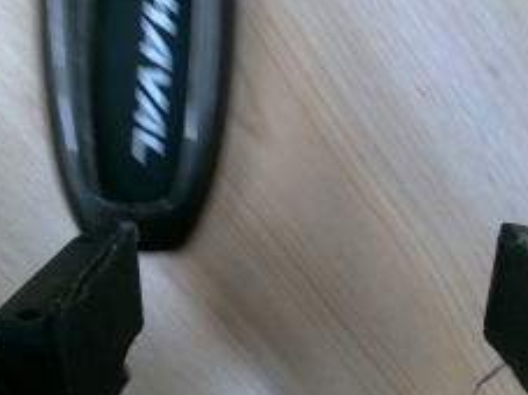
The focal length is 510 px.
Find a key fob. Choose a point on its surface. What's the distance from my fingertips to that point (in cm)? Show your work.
Where the fingertips would meet: pixel (313, 275), depth ≈ 11.2 cm
Key fob: pixel (138, 10), depth ≈ 10.6 cm
Forward = object depth − fingertip depth = 10.6 − 11.2 = -0.6 cm
Right of the fingertips ≈ -3.7 cm
Down from the fingertips ≈ -5.7 cm
Total distance = √(forward² + right² + down²) = √((-0.6)² + (-3.7)² + (-5.7)²) = 6.8 cm
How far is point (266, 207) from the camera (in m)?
0.134
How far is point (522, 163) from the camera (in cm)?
13.5
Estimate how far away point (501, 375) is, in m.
0.152
